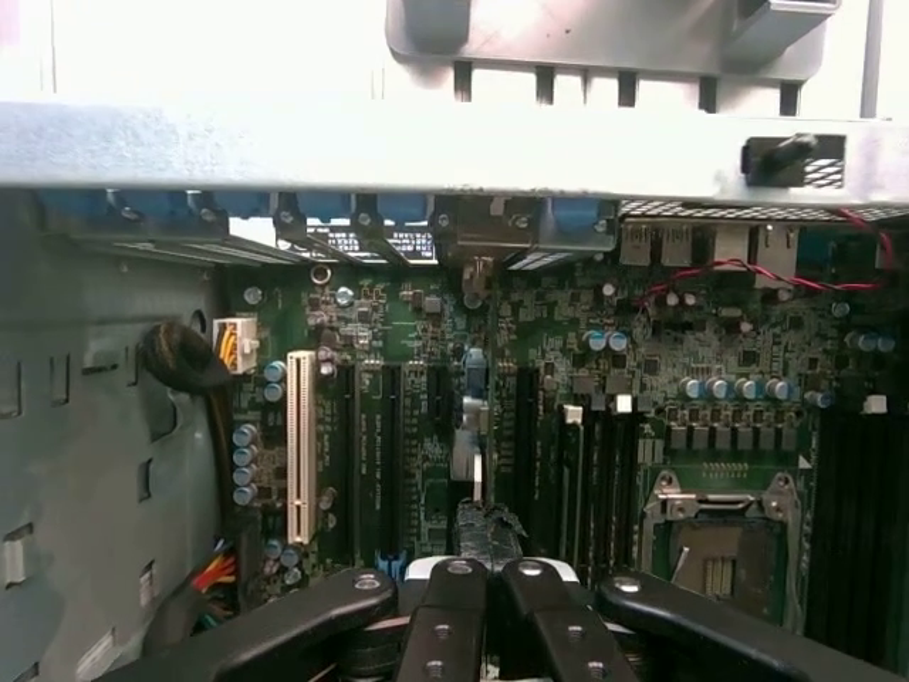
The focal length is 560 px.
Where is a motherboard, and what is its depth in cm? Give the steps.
Location: (629, 398)
Opposite edges: (234, 397), (817, 432)
Apparent size = sqrt((817 - 234)**2 + (432 - 397)**2) = 584 px
True size ~ 27.4 cm
Depth = focal length * true size / apparent size = 560 * 27.4 / 584 = 26.3 cm
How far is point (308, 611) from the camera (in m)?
0.09
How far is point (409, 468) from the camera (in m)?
0.26
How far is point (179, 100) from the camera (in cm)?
10.2
